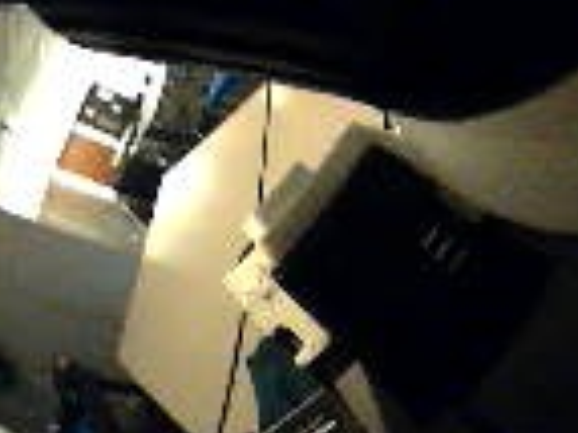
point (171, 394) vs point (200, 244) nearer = point (171, 394)
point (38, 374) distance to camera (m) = 1.653
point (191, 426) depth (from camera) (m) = 0.549
